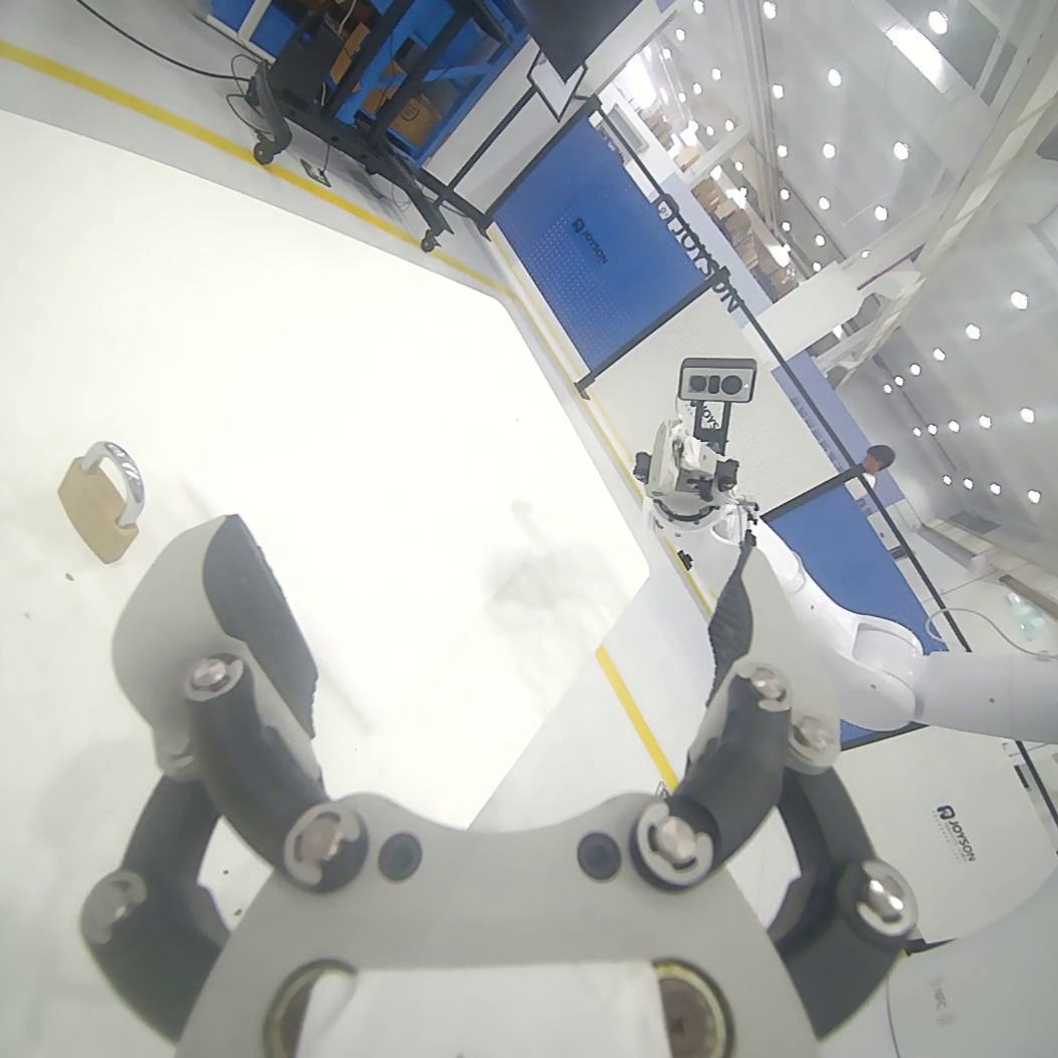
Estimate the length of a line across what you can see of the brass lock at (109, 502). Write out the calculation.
Actual size ≈ 4.3 cm
Edges: (76, 459), (136, 536)
Apparent size = sqrt((136 - 76)^2 + (536 - 459)^2) = 98 px
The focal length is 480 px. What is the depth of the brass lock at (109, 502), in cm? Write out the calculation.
Depth = focal length * actual size / apparent size = 480 * 4.3 / 98 = 21.1 cm
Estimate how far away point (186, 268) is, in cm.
36.5
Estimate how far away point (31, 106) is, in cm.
111.0
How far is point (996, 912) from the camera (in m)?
2.637
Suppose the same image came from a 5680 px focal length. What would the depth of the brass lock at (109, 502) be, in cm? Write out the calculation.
Depth = focal length * actual size / apparent size = 5680 * 4.3 / 98 = 249.2 cm
